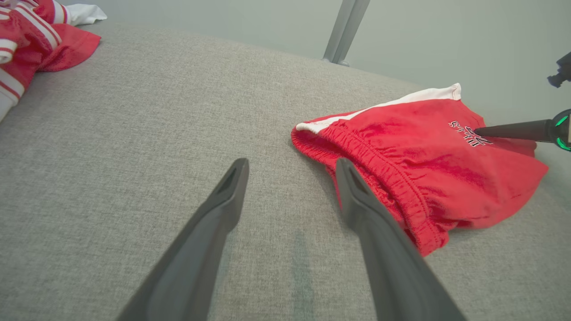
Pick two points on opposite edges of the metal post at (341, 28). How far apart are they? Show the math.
Actual size ~ 6.8 cm
Edge pixels: (333, 25), (355, 33)
Apparent size = sqrt((355 - 333)**2 + (33 - 25)**2) = 23 px
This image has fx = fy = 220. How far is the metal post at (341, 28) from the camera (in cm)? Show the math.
Distance from the camera = focal length * actual size / apparent size = 220 * 6.8 / 23 = 65.0 cm
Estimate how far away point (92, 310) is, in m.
0.10
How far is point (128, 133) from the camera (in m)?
0.17
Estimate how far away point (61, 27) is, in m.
0.23
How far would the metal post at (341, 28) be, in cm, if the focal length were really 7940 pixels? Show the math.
Distance from the camera = focal length * actual size / apparent size = 7940 * 6.8 / 23 = 2347.5 cm
